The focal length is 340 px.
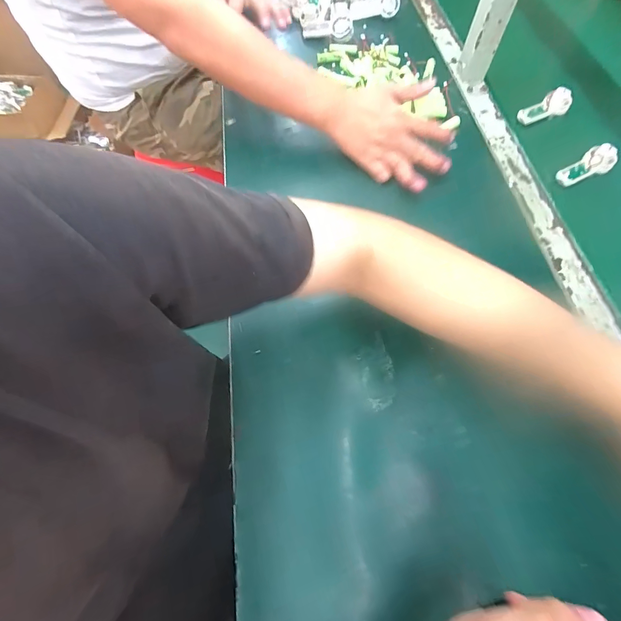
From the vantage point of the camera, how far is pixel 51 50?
656 mm

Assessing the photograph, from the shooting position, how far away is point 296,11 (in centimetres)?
65.5

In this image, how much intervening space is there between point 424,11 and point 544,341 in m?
0.77

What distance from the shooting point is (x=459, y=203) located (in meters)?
0.53

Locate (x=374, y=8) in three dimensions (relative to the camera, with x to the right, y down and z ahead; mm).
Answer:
(124, -588, 670)

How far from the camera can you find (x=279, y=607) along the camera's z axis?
0.29 metres

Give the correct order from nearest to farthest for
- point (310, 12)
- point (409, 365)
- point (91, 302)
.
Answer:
point (91, 302)
point (409, 365)
point (310, 12)

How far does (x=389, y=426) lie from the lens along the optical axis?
349mm

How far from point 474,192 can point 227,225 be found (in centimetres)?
44.2

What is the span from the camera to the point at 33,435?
0.528ft

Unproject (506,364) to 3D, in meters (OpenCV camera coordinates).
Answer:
(0.166, 0.046, 0.292)

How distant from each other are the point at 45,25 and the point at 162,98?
210mm

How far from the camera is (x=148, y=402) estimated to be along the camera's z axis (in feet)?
0.77

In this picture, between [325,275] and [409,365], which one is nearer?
[325,275]

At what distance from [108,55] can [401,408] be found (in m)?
0.84

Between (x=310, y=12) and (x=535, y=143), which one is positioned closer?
(x=310, y=12)

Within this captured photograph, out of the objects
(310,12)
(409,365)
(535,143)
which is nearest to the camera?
(409,365)

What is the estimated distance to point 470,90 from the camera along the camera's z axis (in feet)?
1.89

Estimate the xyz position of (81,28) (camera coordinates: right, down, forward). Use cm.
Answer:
(-41.2, -50.8, 62.1)

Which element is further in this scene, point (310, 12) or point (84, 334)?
point (310, 12)

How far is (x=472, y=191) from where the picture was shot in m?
0.52

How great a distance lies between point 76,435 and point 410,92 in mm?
515

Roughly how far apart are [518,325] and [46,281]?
1.031 feet
